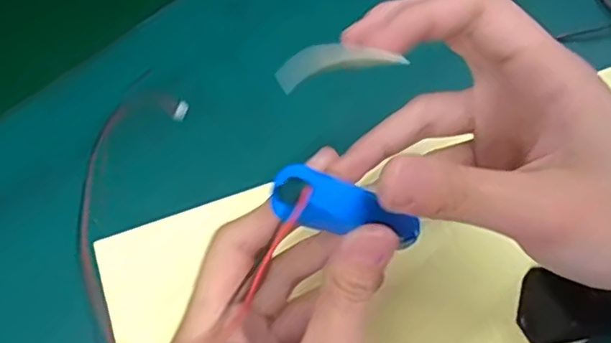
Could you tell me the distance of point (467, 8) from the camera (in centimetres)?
18.9

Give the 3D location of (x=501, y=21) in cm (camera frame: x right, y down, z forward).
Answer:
(6.5, -5.0, 18.9)

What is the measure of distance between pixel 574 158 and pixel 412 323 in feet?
0.460

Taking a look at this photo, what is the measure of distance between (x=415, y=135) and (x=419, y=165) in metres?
0.048

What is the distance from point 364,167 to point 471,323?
0.125 m

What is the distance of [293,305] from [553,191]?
0.353 ft

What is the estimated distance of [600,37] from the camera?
0.349 m

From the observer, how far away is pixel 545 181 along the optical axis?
0.182 metres

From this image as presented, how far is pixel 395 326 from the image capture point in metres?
0.292

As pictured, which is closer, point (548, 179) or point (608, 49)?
point (548, 179)

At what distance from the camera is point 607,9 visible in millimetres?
351

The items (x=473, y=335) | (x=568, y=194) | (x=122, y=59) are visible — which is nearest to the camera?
(x=568, y=194)

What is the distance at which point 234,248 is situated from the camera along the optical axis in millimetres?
196

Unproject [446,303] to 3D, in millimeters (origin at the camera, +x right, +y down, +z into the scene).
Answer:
(72, 68, 295)

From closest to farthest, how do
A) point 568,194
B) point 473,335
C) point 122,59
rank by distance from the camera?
1. point 568,194
2. point 473,335
3. point 122,59

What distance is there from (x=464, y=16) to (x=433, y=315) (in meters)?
0.164

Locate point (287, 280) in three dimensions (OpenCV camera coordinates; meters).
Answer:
(-0.007, 0.043, 0.225)

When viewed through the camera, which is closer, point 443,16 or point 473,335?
point 443,16

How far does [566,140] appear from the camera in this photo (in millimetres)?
184

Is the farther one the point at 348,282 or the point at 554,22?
the point at 554,22

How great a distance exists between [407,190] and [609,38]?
244 mm

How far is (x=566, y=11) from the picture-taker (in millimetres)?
360

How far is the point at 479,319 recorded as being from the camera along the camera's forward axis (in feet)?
0.957
